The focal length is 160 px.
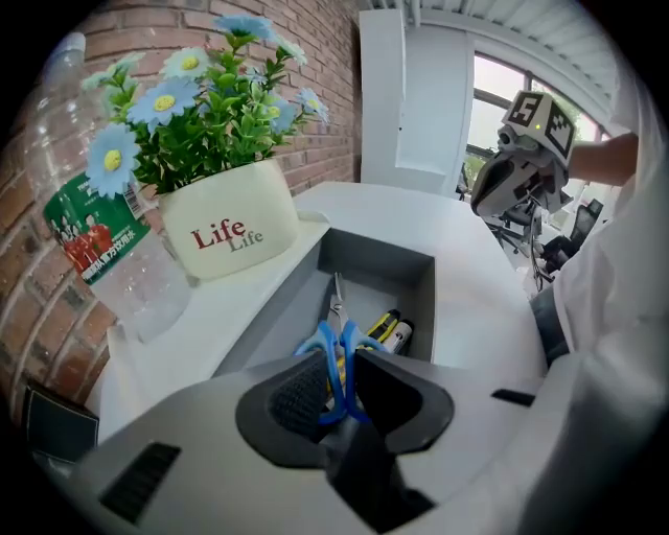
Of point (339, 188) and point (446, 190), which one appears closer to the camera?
point (339, 188)

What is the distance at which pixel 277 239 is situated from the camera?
12.8 centimetres

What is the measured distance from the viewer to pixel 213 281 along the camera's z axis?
116mm

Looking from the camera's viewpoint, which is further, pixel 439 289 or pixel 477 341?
pixel 439 289

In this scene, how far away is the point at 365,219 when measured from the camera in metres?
0.342

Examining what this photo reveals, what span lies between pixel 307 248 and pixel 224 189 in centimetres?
8.7

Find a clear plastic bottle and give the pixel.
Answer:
(99,247)

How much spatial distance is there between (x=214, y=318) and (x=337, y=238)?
0.148 meters

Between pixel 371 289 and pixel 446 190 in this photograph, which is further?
pixel 446 190

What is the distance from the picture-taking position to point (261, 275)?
0.397 feet

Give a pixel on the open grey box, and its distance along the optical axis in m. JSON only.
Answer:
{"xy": [379, 268], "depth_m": 0.187}

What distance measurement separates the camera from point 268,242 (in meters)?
0.122

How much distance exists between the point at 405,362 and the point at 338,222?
1.005 feet

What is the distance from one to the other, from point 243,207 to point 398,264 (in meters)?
0.163

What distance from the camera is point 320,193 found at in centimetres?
50.4

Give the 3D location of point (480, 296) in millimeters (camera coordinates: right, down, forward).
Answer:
(204, 38, 178)

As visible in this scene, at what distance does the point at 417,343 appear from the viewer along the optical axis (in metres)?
0.118

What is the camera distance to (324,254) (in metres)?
0.207

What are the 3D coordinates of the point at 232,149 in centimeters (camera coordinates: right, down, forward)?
(-6.6, -7.5, 7.3)
